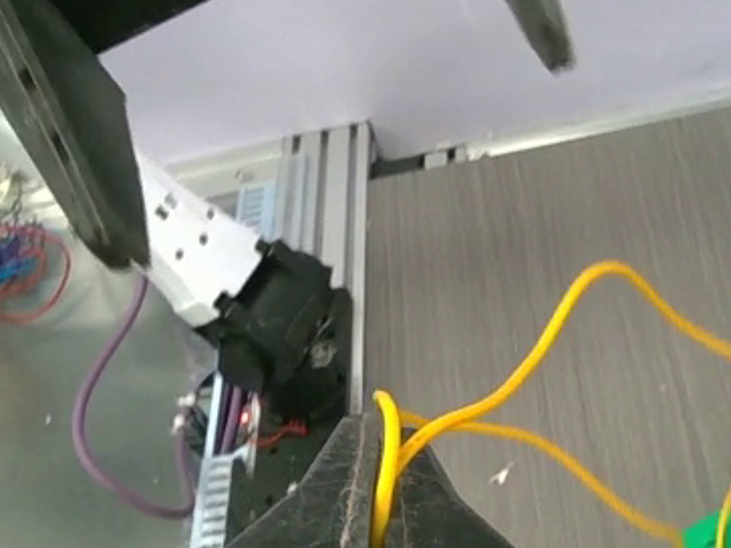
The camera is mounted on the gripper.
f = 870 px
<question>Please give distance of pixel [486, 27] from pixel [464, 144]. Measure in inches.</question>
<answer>4.9 in</answer>
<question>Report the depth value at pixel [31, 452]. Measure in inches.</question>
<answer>28.5 in</answer>
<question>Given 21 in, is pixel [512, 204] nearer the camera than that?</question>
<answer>no</answer>
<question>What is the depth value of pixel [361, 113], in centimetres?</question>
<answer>86.6 cm</answer>
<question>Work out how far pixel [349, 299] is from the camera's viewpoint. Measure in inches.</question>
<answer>28.3 in</answer>
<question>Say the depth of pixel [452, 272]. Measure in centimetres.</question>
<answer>71.8 cm</answer>
